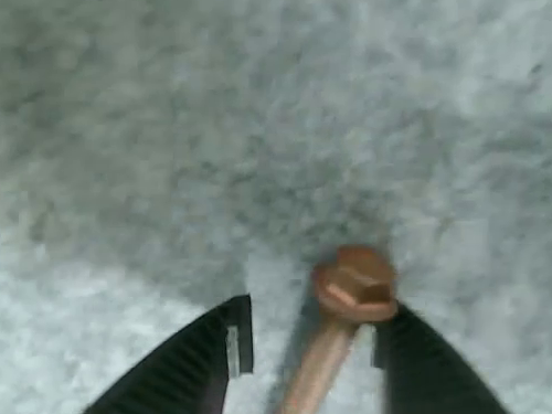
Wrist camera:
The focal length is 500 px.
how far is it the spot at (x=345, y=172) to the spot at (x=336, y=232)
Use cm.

That's roughly 1.5 centimetres.

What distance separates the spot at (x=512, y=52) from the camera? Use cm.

Approximately 10.1 centimetres.

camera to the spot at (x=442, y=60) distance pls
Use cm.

Roughly 10.2 centimetres from the viewpoint.

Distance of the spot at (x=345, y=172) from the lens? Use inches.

It's about 4.4 inches away.

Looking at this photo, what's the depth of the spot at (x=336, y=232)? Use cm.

Around 11.6 centimetres.

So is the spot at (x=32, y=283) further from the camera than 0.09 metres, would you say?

Yes.

